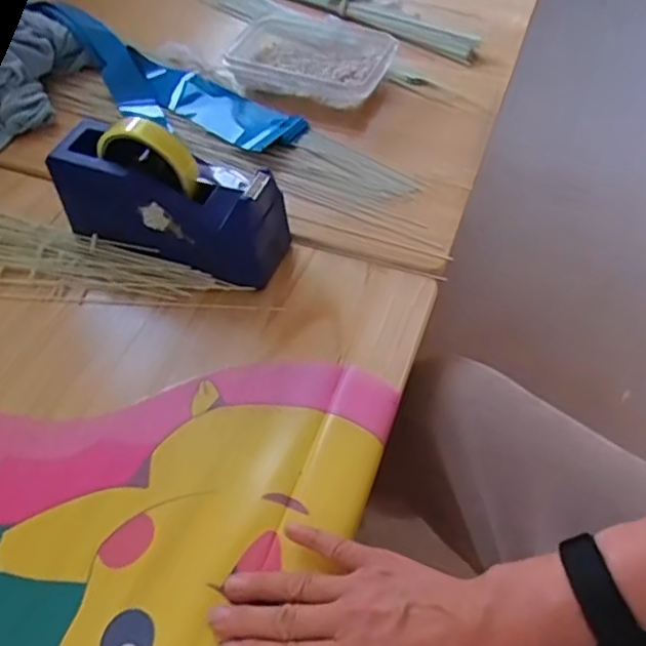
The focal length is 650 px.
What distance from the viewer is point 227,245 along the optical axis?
55.7 centimetres

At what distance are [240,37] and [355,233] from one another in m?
0.345

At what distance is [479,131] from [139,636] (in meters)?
0.578

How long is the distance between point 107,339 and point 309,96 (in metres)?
0.343

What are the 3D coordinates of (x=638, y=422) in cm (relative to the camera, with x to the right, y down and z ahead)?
(67.3, 21.4, 138.9)

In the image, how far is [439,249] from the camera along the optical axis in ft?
1.960

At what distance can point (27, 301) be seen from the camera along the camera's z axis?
583 millimetres

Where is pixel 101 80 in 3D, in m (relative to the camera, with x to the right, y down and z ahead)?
(-0.260, -0.284, 0.762)

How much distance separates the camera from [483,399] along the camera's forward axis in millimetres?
574

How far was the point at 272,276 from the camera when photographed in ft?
1.905

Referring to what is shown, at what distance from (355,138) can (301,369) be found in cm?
30.3

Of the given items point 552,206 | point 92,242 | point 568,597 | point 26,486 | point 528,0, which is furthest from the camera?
point 552,206

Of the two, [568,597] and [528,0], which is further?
[528,0]

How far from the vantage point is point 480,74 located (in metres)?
0.754

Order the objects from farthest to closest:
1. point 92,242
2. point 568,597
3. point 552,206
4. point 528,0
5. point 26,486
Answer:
point 552,206
point 528,0
point 92,242
point 26,486
point 568,597

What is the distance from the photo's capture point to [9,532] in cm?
45.7

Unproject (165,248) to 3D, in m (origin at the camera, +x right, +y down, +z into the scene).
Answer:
(-0.141, -0.067, 0.584)

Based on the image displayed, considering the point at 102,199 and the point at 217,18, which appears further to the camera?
the point at 217,18

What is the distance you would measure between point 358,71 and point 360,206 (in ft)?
0.636

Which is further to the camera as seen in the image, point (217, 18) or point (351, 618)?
point (217, 18)

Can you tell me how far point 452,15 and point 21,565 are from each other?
797mm

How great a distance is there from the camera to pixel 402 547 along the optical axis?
75.7 cm

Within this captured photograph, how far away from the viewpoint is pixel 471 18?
0.854m
